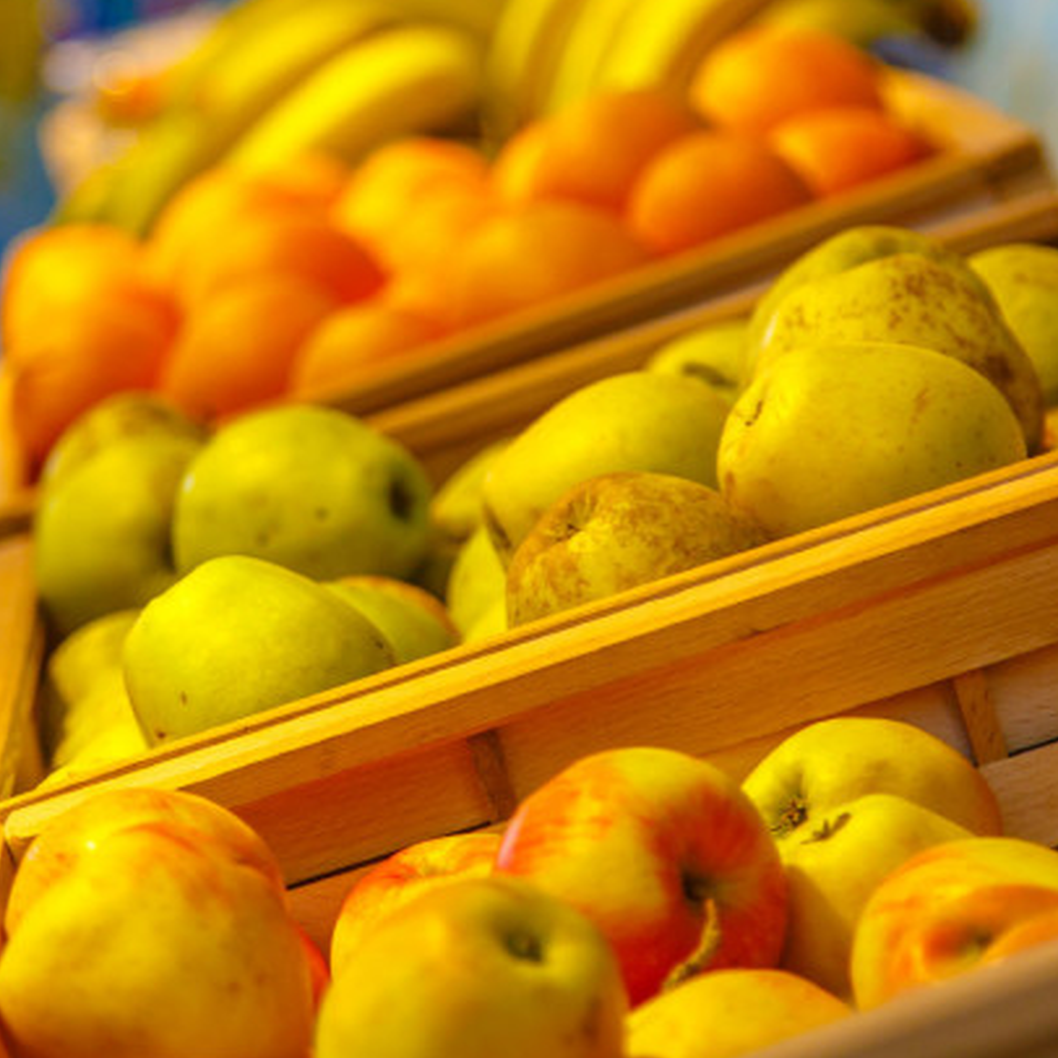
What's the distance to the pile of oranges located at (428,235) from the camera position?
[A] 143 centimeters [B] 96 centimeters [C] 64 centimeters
[A] 143 centimeters
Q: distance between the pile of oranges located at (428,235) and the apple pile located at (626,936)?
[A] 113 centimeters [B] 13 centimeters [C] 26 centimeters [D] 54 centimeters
[D] 54 centimeters
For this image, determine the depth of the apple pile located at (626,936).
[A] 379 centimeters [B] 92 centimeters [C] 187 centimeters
[B] 92 centimeters
